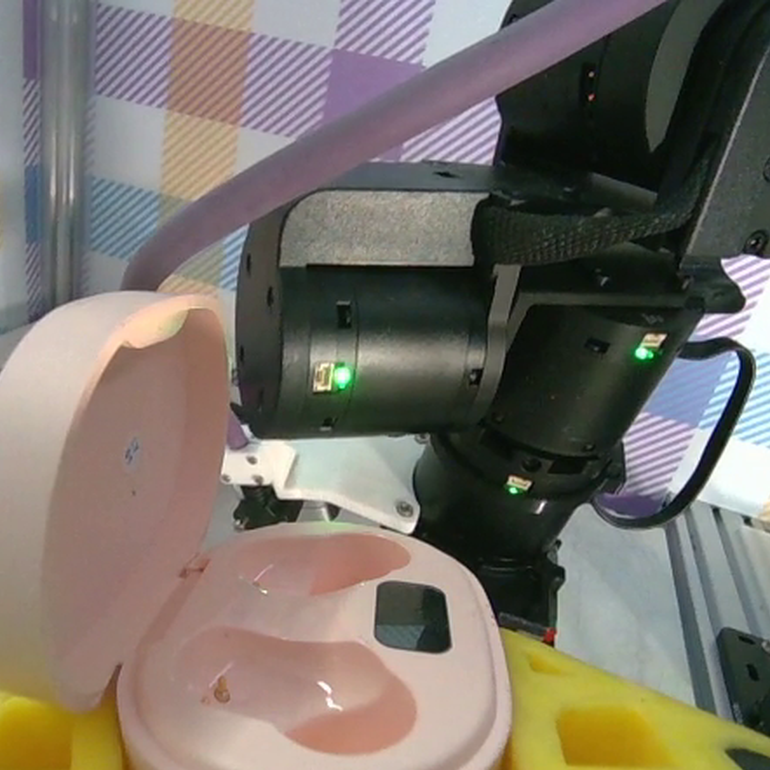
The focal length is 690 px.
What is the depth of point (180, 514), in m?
0.092
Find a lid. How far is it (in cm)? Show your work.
Pixel: (89, 488)
Edges: (35, 696), (137, 291)
Size in pixels = sqrt((137 - 35)**2 + (696 - 291)**2) = 418 px
Actual size ~ 3.7 cm
Depth = focal length * actual size / size in pixels = 690 * 3.7 / 418 = 6.1 cm
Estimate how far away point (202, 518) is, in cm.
9.7
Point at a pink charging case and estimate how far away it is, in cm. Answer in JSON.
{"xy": [307, 697], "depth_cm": 6.5}
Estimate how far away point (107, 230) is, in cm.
81.5
